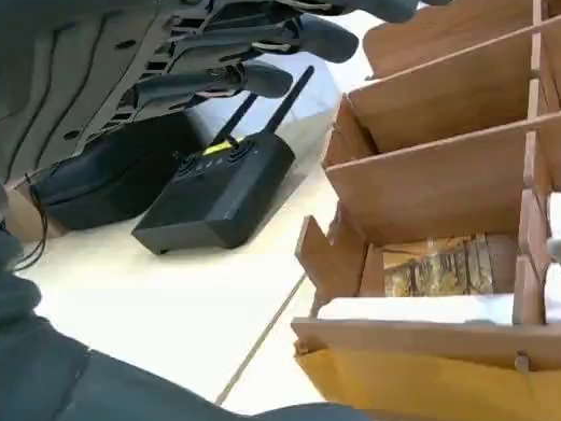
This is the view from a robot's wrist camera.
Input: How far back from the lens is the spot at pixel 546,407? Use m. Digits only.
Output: 0.141
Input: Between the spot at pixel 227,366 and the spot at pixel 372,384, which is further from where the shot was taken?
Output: spot at pixel 227,366
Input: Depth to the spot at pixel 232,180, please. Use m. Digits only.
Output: 0.460
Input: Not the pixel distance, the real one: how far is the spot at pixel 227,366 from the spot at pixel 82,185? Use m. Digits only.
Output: 0.543
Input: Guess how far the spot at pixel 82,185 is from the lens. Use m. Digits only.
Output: 0.759
